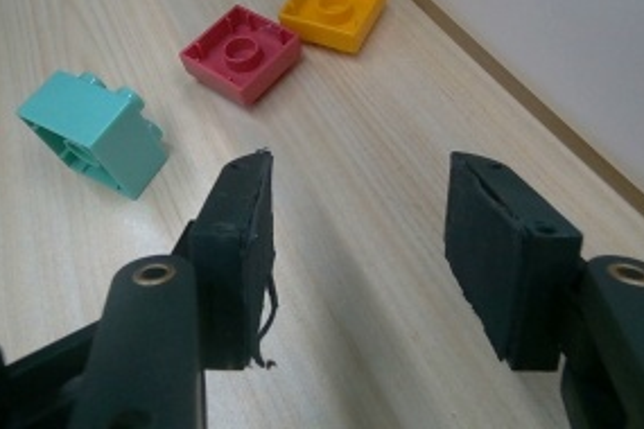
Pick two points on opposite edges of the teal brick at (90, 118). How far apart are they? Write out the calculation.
Real size ≈ 4.2 cm
Edge pixels: (50, 78), (149, 177)
Size in pixels = √((149 − 50)² + (177 − 78)²) = 140 px
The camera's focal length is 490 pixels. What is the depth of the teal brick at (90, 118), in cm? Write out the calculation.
Depth = focal length × real size / size in pixels = 490 × 4.2 / 140 = 14.7 cm
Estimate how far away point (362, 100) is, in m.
0.175
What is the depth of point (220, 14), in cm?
20.8
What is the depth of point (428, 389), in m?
0.123
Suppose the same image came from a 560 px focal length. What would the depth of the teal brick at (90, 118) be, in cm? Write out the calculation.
Depth = focal length × real size / size in pixels = 560 × 4.2 / 140 = 16.8 cm
